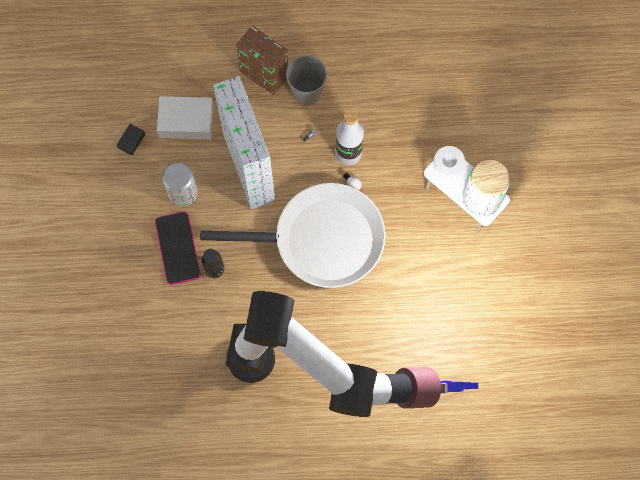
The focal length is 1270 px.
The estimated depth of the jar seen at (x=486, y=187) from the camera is 2.61 m.
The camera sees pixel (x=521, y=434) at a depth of 2.72 m.
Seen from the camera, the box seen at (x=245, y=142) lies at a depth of 2.58 m.
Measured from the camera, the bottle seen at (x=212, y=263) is 2.72 m away.
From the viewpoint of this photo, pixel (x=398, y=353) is 2.77 m away.
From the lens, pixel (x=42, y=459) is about 2.71 m away.
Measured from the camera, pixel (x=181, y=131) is 2.86 m away.
